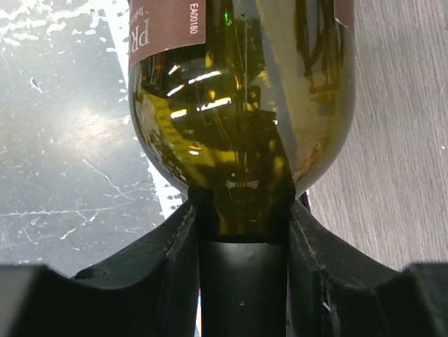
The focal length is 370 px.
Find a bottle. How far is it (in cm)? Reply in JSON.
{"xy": [242, 38], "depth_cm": 9.5}
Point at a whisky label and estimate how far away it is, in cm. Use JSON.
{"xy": [167, 20], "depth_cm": 10.0}
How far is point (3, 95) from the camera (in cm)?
35.8
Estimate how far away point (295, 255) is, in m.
0.105
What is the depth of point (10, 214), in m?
0.389
